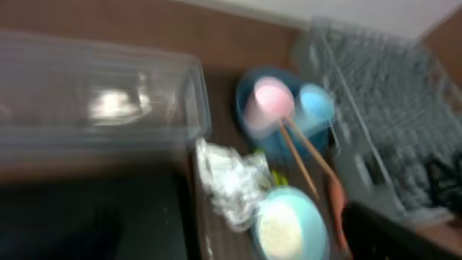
<question>Distance from the jaw tips to the tub @ (x=94, y=94) along the approach axis?</question>
<answer>292 mm</answer>
<question>Looking at the image, how far left or right of the fingertips is the tub @ (x=94, y=94)?</question>
<answer>left 223 mm</answer>
